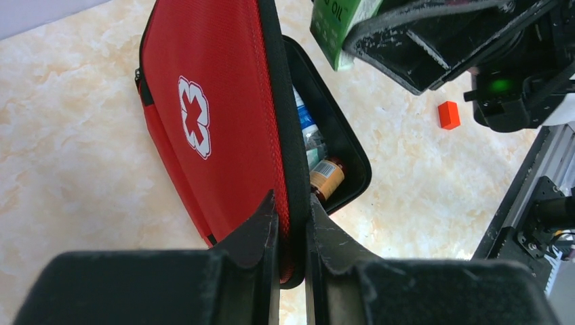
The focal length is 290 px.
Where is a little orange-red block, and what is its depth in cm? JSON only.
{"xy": [449, 121], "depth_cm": 57.5}
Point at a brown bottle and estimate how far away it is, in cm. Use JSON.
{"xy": [328, 172], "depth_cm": 40.8}
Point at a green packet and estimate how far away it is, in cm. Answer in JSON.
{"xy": [336, 13], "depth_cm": 14.1}
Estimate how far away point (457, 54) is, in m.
0.17
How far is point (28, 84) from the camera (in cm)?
36.2
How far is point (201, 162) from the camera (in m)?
0.21
